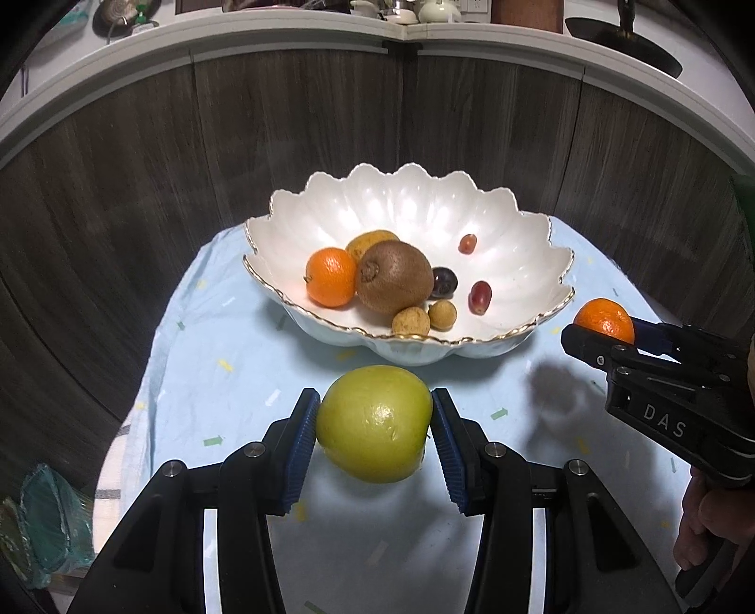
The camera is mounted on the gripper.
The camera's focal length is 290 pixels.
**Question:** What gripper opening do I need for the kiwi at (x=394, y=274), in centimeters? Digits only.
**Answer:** 5.6

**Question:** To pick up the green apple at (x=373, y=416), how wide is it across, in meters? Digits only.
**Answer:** 0.039

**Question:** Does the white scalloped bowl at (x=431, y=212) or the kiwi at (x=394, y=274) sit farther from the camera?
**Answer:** white scalloped bowl

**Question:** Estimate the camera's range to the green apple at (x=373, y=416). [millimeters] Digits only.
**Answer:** 91

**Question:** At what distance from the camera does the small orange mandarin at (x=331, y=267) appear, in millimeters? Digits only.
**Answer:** 209

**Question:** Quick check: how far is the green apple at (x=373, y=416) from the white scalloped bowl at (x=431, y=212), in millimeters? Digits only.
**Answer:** 297

